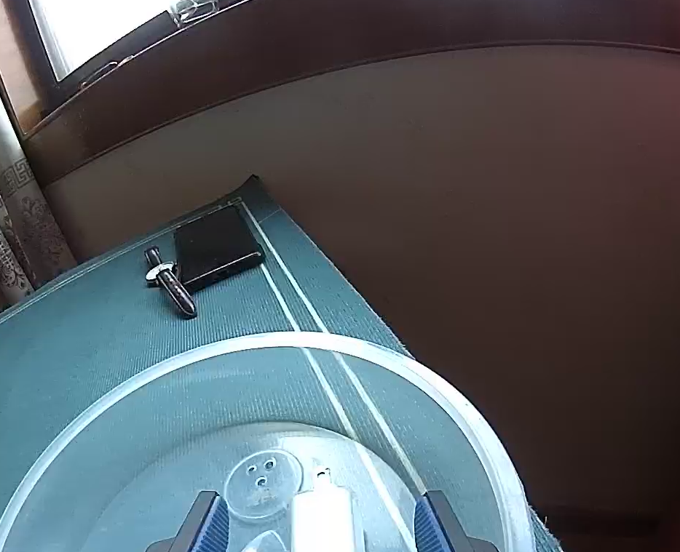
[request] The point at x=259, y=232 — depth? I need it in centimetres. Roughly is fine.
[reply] 42cm
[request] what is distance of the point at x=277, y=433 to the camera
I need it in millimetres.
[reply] 200mm
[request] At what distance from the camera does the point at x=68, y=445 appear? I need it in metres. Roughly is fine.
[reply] 0.18m
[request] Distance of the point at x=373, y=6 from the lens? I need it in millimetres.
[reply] 401mm
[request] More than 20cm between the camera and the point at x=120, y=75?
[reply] yes
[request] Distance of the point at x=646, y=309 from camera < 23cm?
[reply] no
